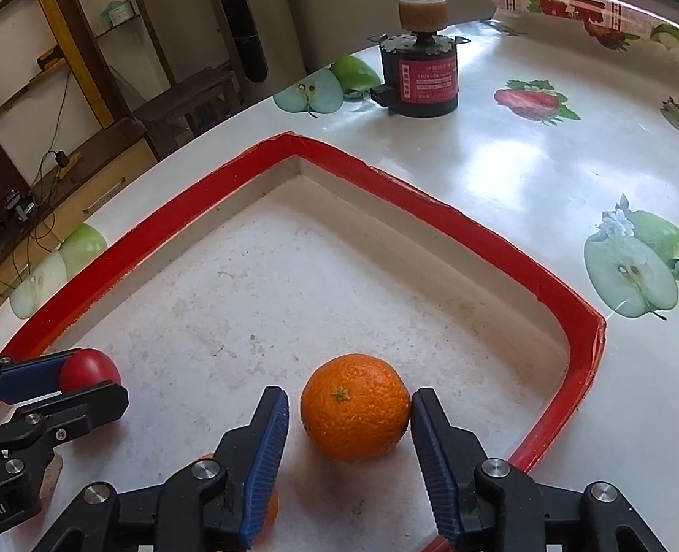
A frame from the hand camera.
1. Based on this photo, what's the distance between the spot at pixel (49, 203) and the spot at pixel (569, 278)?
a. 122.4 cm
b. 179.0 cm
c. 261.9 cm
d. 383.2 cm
b
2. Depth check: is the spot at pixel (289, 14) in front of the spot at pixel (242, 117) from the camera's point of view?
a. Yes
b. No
b
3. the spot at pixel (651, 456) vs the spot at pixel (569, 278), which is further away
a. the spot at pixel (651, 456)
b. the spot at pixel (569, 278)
b
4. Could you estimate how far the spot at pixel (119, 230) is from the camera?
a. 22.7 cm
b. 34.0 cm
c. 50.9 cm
a
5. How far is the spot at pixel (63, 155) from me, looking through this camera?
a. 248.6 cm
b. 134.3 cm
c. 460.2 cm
b
